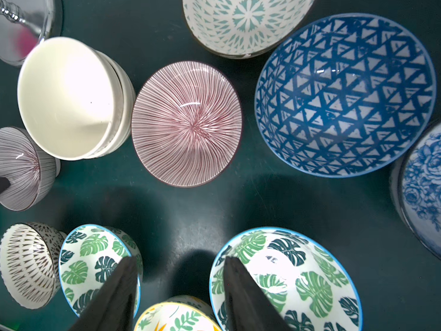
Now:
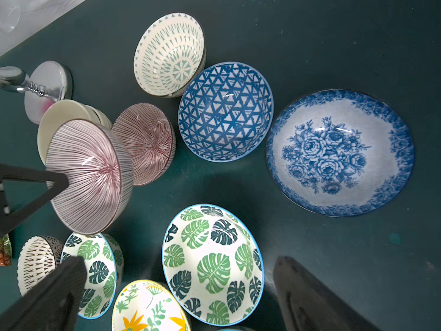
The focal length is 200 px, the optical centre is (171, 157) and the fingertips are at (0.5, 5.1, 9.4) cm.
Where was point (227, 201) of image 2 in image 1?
[290, 214]
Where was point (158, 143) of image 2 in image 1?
[200, 122]
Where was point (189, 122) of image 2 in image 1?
[265, 103]
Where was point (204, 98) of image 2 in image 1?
[288, 67]
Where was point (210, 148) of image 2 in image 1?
[287, 144]
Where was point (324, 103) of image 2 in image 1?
out of view
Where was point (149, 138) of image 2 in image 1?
[187, 113]
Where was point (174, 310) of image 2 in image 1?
[206, 324]
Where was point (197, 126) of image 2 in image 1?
[270, 109]
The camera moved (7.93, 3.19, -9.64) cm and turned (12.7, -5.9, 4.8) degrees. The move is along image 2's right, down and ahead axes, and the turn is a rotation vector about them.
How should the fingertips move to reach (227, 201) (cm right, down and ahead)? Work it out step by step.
In image 1: (290, 214)
Lens distortion: small
Without the rotation = (290, 214) rotated by (-12.7, 5.9, -4.8) degrees = (340, 259)
Shift in x = 340 - 227 = 113 px
Pixels from centre = 340 - 171 = 169 px
Depth = (focal length * move right - pixels from centre * move ahead) / shift = (200 * 7.93 - 169 * (-9.64)) / 113 = (1586 - (-1629.16)) / 113 = 3215.16 / 113 = 28.5 cm
Right of the camera ~ 8.1 cm
Down from the camera ~ 5.8 cm
Offset = (right, down, depth) - fingertips = (8.1, 5.8, 28.5) - (0.5, 5.1, 9.4) = (7.6, 0.7, 19.1) cm
Between the fingers? no
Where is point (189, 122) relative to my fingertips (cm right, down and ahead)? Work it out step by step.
In image 1: (265, 103)
Lens distortion: small
Without the rotation = (265, 103) rotated by (-12.7, 5.9, -4.8) degrees = (284, 138)
Shift in x = 284 - 189 = 95 px
Pixels from centre = 284 - 171 = 113 px
Depth = (focal length * move right - pixels from centre * move ahead) / shift = (200 * 7.93 - 113 * (-9.64)) / 95 = (1586 - (-1089.32)) / 95 = 2675.32 / 95 = 28.2 cm
Right of the camera ~ 2.6 cm
Down from the camera ~ -4.6 cm
Offset = (right, down, depth) - fingertips = (2.6, -4.6, 28.2) - (0.5, 5.1, 9.4) = (2.1, -9.7, 18.8) cm
Between the fingers? no
